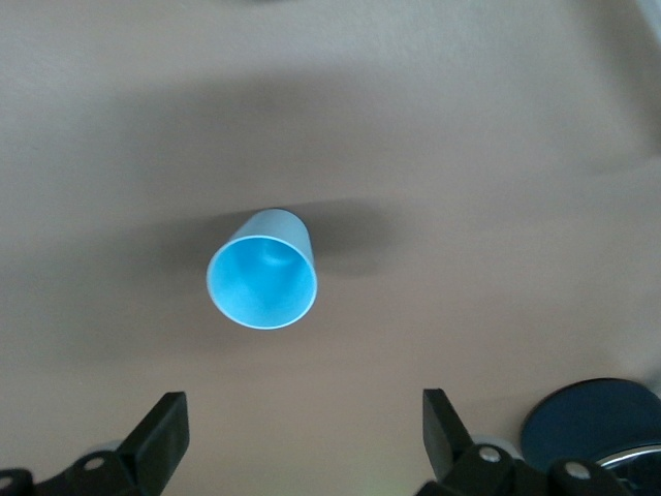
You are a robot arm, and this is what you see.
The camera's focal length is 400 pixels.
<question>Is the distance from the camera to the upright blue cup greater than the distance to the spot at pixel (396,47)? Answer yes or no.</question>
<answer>Yes</answer>
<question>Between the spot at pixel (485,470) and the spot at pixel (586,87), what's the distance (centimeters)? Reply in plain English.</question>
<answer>Straight-line distance, the spot at pixel (485,470) to the spot at pixel (586,87): 30.8 centimeters.</answer>
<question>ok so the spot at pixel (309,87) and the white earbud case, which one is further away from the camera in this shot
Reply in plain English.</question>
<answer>I don't see the white earbud case anywhere in the frame.</answer>
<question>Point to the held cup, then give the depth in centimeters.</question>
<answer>No held cup in view, so I can't say.</answer>
